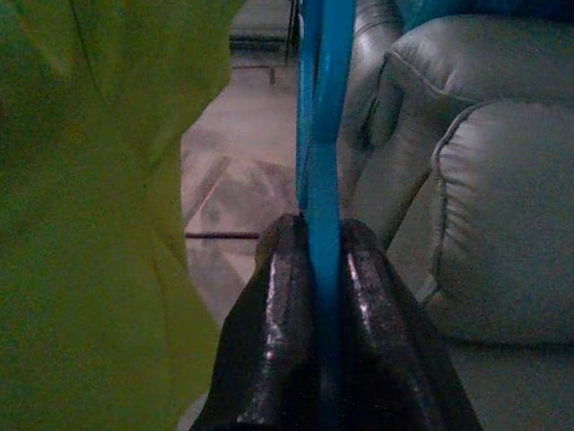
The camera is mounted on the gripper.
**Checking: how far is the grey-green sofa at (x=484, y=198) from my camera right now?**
32.3 cm, roughly.

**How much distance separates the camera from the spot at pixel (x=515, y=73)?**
Close to 40.4 cm.

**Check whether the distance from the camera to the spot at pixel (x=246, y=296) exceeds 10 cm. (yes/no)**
no

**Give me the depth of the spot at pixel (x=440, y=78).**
Somewhere near 42.8 cm.

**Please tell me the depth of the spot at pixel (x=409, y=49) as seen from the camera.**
Close to 49.4 cm.

